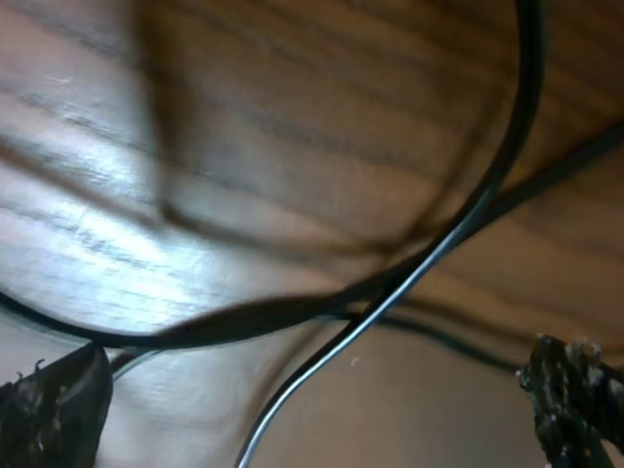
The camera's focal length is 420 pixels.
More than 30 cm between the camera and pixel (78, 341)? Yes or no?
no
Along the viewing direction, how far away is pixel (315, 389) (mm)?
158 mm
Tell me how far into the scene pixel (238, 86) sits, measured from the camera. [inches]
3.9 in
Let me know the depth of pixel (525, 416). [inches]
7.3 in
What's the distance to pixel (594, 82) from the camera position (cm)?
10.9 cm
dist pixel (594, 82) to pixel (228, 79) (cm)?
9.4 cm
